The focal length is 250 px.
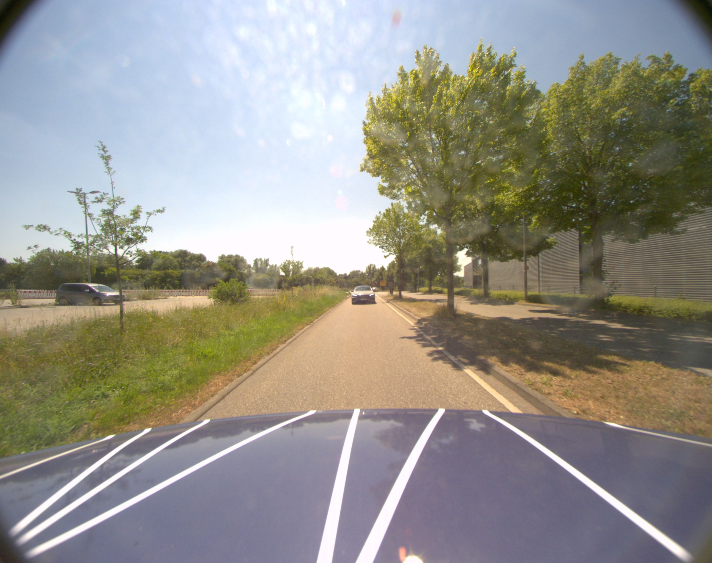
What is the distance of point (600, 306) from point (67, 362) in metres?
15.5

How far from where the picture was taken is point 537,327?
25.6ft

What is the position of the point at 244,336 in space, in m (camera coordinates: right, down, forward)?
(-3.45, 1.60, 7.63)

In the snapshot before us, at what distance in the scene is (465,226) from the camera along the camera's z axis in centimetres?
2116

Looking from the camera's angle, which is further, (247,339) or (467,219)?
(467,219)

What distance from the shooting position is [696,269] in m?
15.7

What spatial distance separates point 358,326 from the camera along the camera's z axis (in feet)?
30.0

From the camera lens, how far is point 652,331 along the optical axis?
670cm

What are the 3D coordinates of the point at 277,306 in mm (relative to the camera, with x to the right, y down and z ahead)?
(-4058, 1105, 12664)

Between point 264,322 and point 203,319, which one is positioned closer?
point 203,319

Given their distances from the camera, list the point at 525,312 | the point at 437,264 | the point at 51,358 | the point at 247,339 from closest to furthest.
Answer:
the point at 51,358 → the point at 247,339 → the point at 525,312 → the point at 437,264

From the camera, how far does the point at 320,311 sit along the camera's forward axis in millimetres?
13808

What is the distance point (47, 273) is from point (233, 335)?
184ft

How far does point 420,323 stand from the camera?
28.8 ft

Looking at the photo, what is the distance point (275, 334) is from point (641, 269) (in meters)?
26.7

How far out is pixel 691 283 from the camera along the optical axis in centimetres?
1597

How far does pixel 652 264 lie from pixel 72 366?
2983 cm

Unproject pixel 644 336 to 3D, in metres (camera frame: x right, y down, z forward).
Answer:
(7.06, 1.29, 6.16)

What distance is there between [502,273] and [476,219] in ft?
110

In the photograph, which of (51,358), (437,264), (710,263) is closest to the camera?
(51,358)

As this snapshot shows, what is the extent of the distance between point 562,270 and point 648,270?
808 cm

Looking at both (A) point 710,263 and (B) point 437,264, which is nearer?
(A) point 710,263

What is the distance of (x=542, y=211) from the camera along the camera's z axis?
10.6 m
